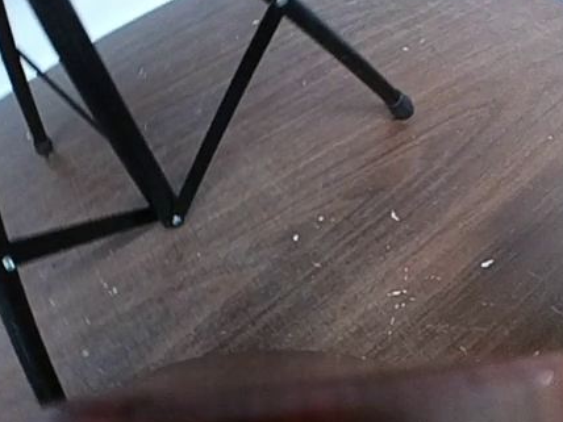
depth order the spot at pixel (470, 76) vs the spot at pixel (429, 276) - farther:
The spot at pixel (470, 76)
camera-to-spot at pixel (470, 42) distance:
39.1 centimeters
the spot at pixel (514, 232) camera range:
26.5 centimeters
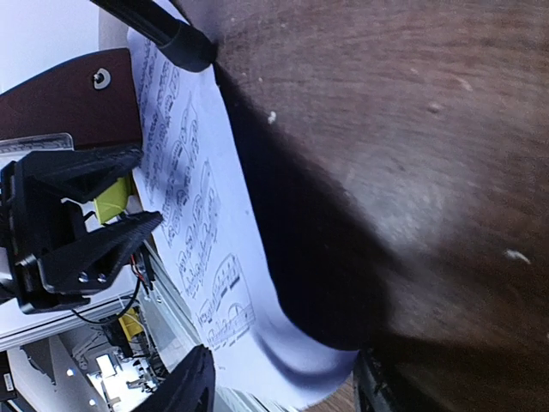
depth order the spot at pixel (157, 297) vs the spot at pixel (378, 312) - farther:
The spot at pixel (157, 297)
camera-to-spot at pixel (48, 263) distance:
12.2 centimeters
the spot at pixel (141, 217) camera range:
15.2 centimeters
